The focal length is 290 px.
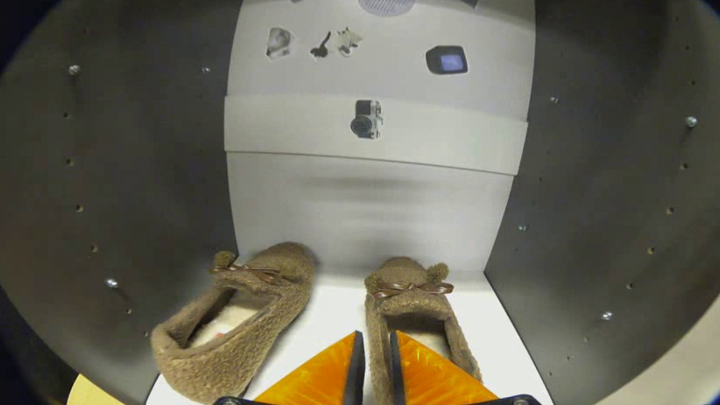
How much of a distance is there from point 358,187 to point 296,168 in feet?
0.24

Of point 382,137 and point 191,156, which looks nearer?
point 191,156

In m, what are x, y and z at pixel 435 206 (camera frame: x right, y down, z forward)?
(0.089, 0.005, 0.331)

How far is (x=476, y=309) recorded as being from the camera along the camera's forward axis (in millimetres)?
294

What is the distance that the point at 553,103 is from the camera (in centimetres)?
22.8

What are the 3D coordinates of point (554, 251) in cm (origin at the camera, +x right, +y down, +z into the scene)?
(17.9, 5.0, 21.9)

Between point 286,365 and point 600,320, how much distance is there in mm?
261

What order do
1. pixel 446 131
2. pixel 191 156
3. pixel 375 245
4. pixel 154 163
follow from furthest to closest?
pixel 375 245, pixel 446 131, pixel 191 156, pixel 154 163

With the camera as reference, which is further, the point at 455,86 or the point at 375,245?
the point at 375,245

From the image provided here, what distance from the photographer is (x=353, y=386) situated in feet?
0.28

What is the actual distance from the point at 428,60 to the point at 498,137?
0.13 m

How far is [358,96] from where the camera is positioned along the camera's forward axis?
0.945ft

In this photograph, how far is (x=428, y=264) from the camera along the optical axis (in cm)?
36.5

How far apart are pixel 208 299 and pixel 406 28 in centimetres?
36.7

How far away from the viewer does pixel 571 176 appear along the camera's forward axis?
0.20m

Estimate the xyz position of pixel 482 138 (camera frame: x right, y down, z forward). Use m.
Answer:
(0.136, -0.085, 0.295)

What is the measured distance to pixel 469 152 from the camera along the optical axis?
30.3cm

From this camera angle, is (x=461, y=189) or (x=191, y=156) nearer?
(x=191, y=156)

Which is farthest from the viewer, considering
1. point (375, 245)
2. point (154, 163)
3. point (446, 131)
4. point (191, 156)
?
point (375, 245)

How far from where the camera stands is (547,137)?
24.4 centimetres

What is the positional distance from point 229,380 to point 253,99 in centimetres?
30.6

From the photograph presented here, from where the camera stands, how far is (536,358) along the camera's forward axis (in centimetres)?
20.1

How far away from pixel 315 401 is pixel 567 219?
0.25 metres
